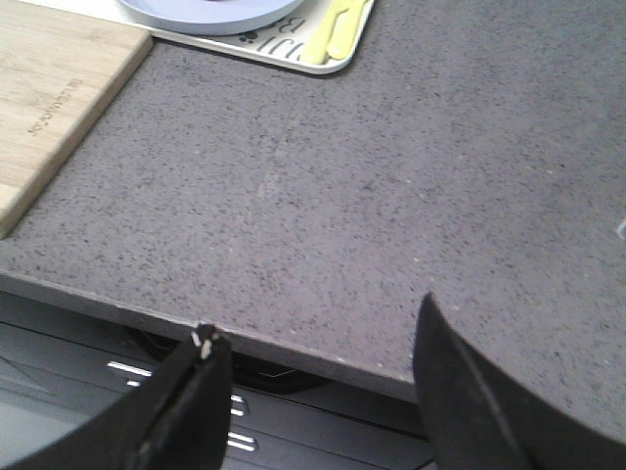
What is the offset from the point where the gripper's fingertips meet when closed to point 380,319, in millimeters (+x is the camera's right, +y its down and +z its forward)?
(44, 32, 207)

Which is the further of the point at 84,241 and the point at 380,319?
the point at 84,241

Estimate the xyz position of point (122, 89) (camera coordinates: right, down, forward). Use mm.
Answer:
(-169, -121, 437)

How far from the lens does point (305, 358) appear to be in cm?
31.4

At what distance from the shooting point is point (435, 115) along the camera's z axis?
434 mm

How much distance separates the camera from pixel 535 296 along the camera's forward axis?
1.106 ft

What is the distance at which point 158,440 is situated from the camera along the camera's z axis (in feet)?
0.232

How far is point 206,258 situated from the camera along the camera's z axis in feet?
1.133

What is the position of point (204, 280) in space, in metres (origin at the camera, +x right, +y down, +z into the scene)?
(-0.073, 0.040, 0.336)

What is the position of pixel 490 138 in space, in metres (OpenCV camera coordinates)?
(0.157, -0.074, 0.421)

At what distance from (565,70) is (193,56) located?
0.363 metres

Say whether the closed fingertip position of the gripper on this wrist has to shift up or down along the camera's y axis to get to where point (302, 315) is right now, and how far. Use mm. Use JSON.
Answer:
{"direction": "down", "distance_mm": 30}

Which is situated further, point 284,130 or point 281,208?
point 284,130

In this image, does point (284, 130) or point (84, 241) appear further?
point (284, 130)

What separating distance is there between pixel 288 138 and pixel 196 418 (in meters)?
0.340

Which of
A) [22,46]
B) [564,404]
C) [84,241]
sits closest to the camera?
[564,404]

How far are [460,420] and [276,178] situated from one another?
0.314 meters

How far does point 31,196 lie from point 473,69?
40.5 cm

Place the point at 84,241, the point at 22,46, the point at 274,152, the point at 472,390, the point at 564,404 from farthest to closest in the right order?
1. the point at 22,46
2. the point at 274,152
3. the point at 84,241
4. the point at 564,404
5. the point at 472,390

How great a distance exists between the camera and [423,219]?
1.214 feet

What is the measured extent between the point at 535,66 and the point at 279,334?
0.369 m

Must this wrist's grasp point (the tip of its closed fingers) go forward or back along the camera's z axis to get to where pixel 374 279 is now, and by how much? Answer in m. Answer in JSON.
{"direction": "forward", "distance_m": 0.224}

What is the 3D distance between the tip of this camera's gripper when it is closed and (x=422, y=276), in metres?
0.239

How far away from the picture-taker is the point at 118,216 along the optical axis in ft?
1.193

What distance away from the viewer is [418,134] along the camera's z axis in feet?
1.378

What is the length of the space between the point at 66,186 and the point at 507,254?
339mm

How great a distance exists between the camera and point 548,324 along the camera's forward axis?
1.069 feet
